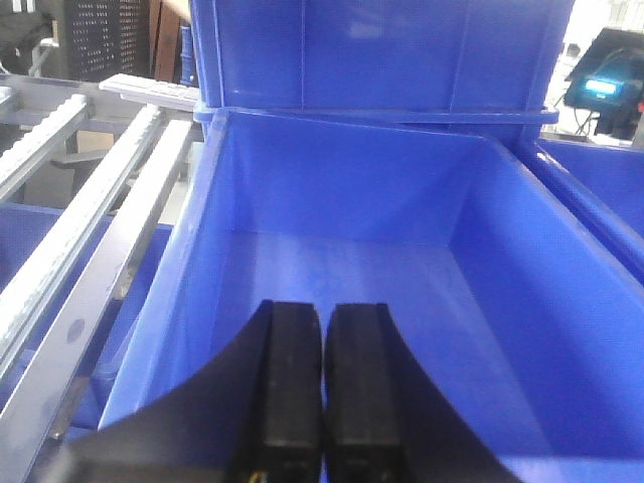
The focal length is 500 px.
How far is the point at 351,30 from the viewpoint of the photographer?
58.0 centimetres

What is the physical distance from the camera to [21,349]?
0.488m

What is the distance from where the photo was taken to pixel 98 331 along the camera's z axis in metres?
0.469

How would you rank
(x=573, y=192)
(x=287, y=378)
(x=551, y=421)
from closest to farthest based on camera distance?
(x=287, y=378), (x=551, y=421), (x=573, y=192)

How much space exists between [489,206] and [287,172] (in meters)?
0.243

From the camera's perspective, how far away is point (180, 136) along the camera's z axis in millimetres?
863

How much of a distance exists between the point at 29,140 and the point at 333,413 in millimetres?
896

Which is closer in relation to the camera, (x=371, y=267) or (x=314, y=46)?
(x=314, y=46)

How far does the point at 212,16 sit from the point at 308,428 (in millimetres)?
559

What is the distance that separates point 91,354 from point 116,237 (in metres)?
0.166

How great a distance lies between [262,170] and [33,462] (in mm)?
369

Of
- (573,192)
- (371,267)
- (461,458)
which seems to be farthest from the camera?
(371,267)

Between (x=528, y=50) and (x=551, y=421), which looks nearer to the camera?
(x=551, y=421)

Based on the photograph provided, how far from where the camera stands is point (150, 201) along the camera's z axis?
661 millimetres

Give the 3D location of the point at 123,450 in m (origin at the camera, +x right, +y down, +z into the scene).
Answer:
(-0.023, 0.028, 0.061)

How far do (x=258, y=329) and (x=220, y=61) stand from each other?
1.748 feet

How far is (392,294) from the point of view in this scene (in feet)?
1.948

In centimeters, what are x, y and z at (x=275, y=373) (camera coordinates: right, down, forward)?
(-0.6, 2.8, 9.1)

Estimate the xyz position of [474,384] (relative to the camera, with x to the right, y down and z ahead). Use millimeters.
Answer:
(161, 162, 494)

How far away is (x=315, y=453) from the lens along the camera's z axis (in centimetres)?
7.7

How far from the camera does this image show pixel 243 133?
584 millimetres

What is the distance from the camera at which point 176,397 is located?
0.252 feet

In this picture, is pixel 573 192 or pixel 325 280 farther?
pixel 325 280
